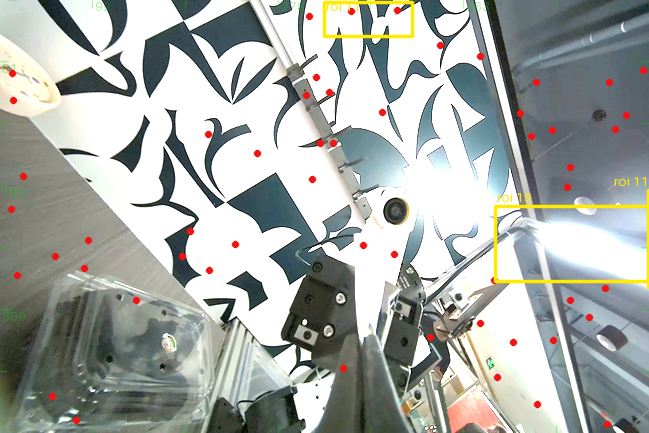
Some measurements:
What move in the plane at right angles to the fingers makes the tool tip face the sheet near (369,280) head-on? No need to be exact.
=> Move 5 mm to the right and 20 mm up to align with the sheet near (369,280).
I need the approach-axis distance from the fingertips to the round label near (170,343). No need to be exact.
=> The round label near (170,343) is 158 mm ahead.
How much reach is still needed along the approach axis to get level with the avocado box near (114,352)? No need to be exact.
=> 108 mm forward.
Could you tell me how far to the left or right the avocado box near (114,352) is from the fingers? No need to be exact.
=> Roughly 261 mm to the left for the avocado box near (114,352).
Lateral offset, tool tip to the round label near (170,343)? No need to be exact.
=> About 254 mm to the left, I think.
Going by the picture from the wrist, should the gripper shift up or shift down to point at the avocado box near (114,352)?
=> Move down in the image.
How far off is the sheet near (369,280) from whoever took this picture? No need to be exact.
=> Roughly 99 mm.
